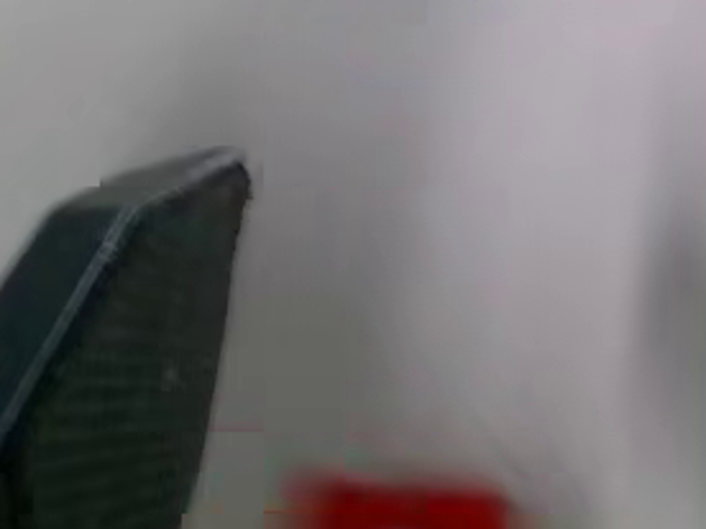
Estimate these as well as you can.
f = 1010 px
Report the depth value at pixel (471, 525). Use cm. Leave out the unit. -> 14.0
Estimate the camera's range to pixel (589, 433). Use cm. Leave out the unit. -> 14.7
Give the depth of pixel (694, 307) relative to the camera. Use cm. Leave out the unit. -> 15.3
From the camera, how far is pixel (500, 310)? Use cm. Leave out the unit. -> 15.7
Measure how far pixel (589, 433) and pixel (185, 195) are from each other. Use cm. Leave out the unit. -> 8.4
